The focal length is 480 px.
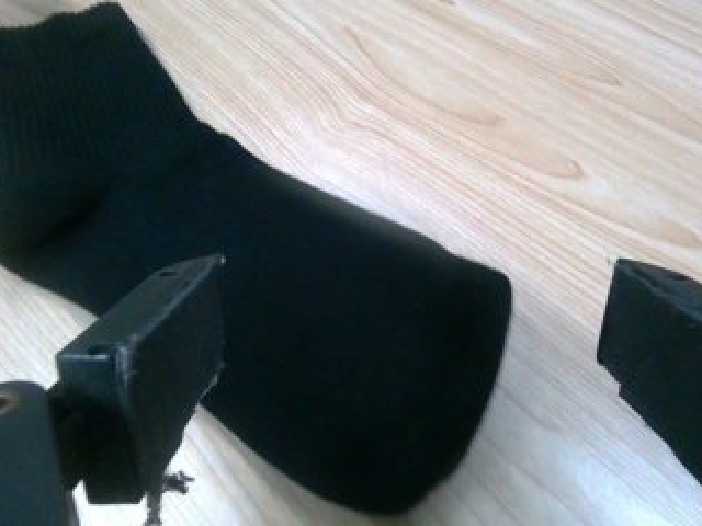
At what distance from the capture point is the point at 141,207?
0.591 ft

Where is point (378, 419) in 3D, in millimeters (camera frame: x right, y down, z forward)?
(8, 45, 137)

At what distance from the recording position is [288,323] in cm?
15.4

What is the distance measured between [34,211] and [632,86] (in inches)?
10.19

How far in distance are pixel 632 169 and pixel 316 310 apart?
143 mm

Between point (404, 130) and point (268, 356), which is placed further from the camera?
point (404, 130)

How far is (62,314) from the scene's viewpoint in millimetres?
165

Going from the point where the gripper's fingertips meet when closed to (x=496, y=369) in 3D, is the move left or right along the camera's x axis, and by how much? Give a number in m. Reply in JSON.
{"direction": "right", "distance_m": 0.035}

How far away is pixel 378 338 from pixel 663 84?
18.9 centimetres

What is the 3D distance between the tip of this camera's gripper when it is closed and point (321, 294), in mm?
52

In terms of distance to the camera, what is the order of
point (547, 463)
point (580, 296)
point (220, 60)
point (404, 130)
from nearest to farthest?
point (547, 463) → point (580, 296) → point (404, 130) → point (220, 60)

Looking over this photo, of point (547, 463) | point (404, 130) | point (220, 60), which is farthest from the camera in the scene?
point (220, 60)

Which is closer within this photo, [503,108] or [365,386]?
[365,386]

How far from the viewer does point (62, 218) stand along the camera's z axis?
175 millimetres

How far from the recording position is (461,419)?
0.465 ft

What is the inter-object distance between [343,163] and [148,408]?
0.145 meters

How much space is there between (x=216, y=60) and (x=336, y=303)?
151mm

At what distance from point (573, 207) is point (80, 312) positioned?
0.606ft

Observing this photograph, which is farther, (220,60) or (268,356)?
(220,60)

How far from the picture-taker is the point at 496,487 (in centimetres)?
13.3

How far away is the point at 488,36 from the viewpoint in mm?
241

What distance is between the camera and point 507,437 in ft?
0.458

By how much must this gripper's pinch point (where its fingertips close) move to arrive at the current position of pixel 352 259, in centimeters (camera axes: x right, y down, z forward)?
(-1.1, -0.8, 5.4)

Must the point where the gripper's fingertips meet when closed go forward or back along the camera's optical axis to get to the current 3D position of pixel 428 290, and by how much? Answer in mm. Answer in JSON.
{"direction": "forward", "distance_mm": 46}

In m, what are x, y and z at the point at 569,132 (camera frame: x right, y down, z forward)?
(0.095, -0.057, 0.204)

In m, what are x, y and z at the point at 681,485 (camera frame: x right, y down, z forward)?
(0.093, 0.063, 0.131)

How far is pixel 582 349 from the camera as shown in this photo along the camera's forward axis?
153 mm
